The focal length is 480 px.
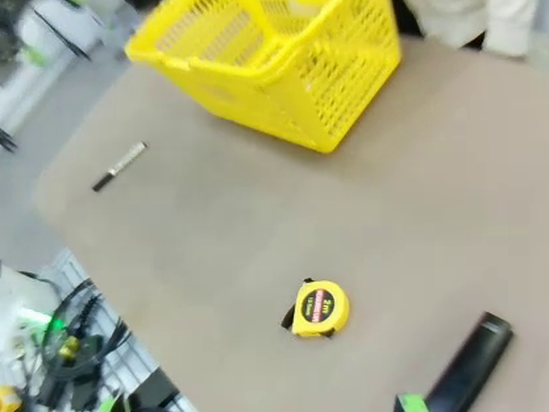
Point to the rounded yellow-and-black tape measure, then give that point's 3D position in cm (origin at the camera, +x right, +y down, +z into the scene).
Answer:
(319, 307), at (4.8, 10.6, 49.5)

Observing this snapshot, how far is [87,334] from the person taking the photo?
89.6cm

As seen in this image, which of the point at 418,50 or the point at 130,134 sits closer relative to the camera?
the point at 418,50

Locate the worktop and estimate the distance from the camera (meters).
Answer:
[229,234], 0.647 meters

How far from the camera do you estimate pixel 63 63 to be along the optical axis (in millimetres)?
4225

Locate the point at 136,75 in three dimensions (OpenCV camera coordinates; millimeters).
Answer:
(-322, -313, 1071)

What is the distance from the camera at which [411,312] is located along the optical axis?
0.47 m

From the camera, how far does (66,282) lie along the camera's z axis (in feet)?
3.35

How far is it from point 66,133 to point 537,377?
3559mm

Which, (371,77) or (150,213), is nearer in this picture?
(371,77)

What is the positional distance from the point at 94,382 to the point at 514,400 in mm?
734

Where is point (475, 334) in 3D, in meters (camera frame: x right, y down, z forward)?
(0.179, 0.110, 0.385)

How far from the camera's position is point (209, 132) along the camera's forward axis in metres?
0.80

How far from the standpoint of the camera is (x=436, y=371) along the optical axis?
0.42 m

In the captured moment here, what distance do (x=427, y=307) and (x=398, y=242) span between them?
0.09 metres

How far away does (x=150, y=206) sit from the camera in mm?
772

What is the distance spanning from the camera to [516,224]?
457 mm

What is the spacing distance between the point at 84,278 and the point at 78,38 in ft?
12.29
